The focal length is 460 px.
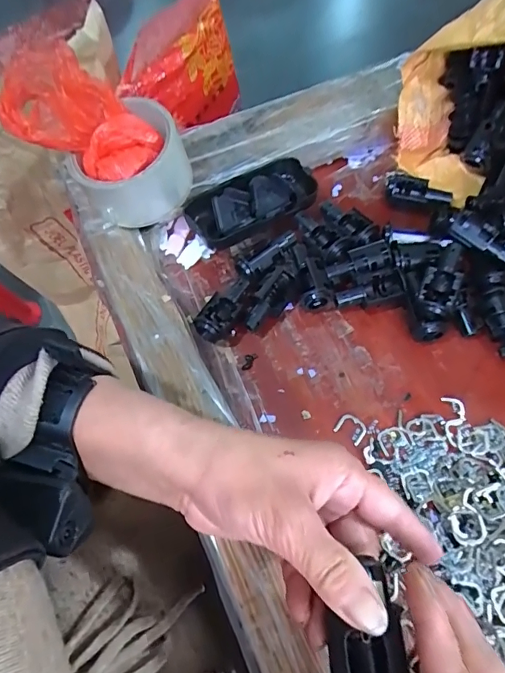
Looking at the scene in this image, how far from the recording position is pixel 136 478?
0.222 meters

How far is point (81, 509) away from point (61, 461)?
26 millimetres

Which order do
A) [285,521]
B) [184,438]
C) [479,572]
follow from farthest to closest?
[479,572]
[184,438]
[285,521]

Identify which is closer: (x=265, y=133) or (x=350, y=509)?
(x=350, y=509)

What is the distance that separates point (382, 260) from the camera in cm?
35.5

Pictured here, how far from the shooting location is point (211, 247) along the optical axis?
372 millimetres

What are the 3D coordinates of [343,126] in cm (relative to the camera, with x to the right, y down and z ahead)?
(8.1, -18.8, 40.9)

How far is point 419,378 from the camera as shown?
12.95 inches

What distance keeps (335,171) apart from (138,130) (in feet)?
0.605

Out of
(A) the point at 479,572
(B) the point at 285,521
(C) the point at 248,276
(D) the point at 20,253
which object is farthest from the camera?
(D) the point at 20,253

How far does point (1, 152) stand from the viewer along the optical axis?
0.639 metres

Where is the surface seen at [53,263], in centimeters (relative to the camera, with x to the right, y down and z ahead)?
(-38.5, -14.1, 88.5)

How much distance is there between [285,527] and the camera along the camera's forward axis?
184 millimetres

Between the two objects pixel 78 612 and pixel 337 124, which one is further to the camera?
pixel 337 124

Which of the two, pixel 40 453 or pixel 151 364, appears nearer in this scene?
pixel 40 453

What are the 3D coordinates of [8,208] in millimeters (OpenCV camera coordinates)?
(-390, -205, 733)

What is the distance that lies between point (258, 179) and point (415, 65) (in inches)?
6.46

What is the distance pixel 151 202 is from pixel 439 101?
0.893ft

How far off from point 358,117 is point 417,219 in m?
0.111

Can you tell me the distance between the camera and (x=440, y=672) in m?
0.157

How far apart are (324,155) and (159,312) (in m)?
0.216

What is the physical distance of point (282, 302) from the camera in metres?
0.351

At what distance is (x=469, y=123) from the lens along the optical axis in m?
0.403
